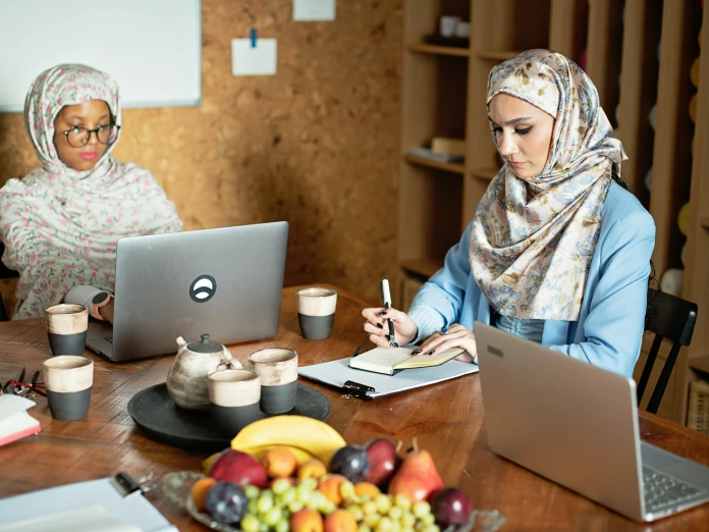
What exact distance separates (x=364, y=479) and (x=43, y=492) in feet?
1.48

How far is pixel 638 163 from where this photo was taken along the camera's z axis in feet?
9.76

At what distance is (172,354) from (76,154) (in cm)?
104

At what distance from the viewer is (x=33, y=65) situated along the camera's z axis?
320 cm

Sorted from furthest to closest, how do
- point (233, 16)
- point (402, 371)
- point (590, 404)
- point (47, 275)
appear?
point (233, 16), point (47, 275), point (402, 371), point (590, 404)

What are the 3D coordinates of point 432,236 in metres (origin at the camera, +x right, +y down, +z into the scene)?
(0.35, -0.13, 4.16)

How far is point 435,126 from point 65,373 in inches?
109

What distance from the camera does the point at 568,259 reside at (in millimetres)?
1972

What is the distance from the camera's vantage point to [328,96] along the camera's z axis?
3.93 m

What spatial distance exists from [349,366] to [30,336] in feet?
2.35

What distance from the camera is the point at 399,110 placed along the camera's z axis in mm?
4131

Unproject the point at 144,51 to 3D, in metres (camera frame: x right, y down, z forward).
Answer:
(-0.78, -0.79, 3.42)

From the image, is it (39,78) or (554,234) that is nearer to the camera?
(554,234)

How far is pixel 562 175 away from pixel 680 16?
99 cm

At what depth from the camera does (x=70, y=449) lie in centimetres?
143

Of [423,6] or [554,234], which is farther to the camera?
[423,6]

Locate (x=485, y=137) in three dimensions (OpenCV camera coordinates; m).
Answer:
(0.51, -0.50, 3.57)

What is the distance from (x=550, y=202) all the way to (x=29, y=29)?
81.0 inches

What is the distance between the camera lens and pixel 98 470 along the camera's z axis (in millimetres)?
1357

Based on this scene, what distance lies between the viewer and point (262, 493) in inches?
44.1

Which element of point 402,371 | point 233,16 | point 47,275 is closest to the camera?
point 402,371

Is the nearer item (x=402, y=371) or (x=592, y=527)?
(x=592, y=527)

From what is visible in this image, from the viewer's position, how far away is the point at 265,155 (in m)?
3.83
